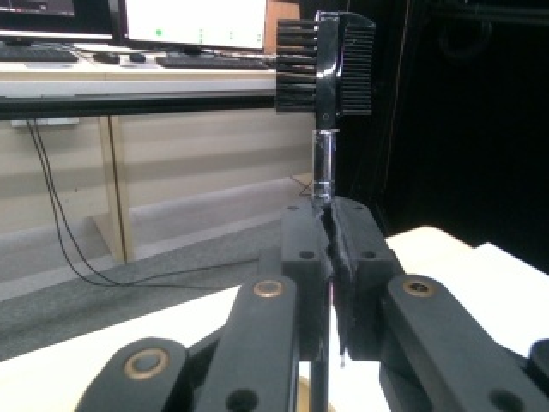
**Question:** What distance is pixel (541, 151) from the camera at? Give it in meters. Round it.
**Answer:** Roughly 0.99 meters.

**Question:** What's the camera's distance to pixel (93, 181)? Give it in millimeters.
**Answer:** Roughly 1278 millimeters.

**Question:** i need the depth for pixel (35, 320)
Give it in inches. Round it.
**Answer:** Roughly 47 inches.

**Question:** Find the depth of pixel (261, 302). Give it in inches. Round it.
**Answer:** Roughly 3 inches.

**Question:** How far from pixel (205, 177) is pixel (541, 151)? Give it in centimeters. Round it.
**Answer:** Roughly 116 centimeters.

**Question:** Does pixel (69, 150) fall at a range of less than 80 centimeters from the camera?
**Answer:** Nope.

